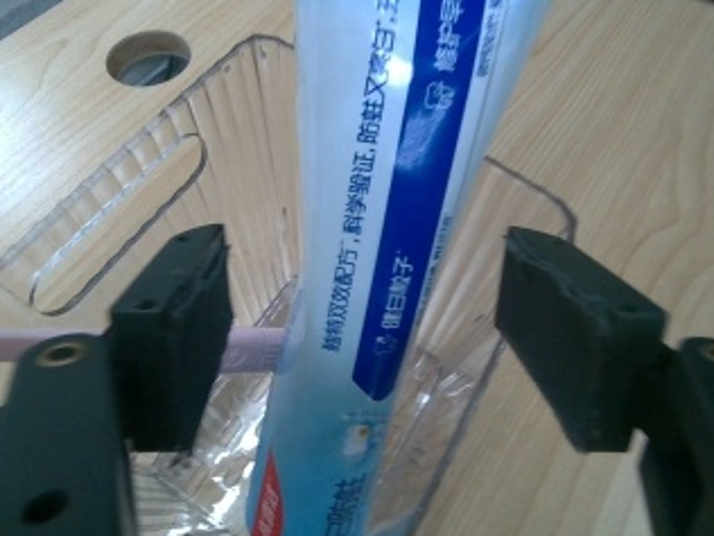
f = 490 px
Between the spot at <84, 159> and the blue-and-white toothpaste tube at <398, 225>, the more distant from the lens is the spot at <84, 159>.
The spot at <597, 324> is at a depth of 7.6 cm.
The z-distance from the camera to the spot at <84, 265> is 21.3 cm.
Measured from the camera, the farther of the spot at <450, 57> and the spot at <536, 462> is the spot at <536, 462>.
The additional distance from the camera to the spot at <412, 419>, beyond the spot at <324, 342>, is 10.4 cm.
